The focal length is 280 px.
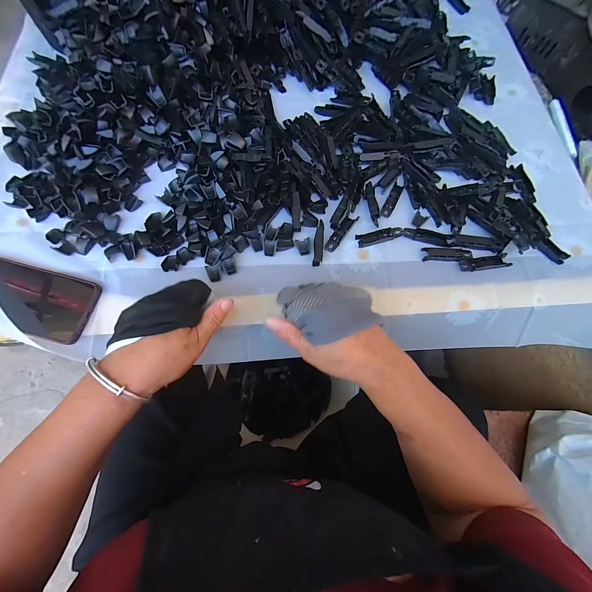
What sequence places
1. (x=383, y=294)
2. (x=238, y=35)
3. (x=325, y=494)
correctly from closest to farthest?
(x=325, y=494) → (x=383, y=294) → (x=238, y=35)

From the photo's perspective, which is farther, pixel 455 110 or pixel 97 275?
pixel 455 110

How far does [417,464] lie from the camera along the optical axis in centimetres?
29.0

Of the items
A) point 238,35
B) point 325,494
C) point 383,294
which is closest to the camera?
point 325,494

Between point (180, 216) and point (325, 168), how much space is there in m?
0.209

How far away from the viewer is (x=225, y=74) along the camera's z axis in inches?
15.72

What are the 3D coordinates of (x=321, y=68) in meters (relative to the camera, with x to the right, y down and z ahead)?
(0.041, -0.365, 0.455)

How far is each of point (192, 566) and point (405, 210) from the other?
42.4 centimetres

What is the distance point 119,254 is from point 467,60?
61.0cm

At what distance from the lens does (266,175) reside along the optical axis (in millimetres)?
381

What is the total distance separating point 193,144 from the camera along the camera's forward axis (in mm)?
408

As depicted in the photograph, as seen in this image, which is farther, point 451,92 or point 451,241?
point 451,92

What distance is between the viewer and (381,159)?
40.9 cm

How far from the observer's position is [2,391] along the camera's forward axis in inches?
28.74

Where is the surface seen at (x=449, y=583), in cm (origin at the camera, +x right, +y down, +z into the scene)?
(9.7, 18.2, 17.9)

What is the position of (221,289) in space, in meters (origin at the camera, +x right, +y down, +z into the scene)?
(-0.093, -0.008, 0.354)

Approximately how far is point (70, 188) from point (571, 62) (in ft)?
3.078

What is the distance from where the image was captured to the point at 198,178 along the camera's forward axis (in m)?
0.382

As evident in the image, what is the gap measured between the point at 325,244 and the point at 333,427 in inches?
10.58

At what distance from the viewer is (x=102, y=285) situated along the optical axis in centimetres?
35.5

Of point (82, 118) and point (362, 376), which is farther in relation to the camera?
point (82, 118)

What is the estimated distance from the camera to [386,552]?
190mm

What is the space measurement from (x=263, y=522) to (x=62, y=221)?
0.427 meters
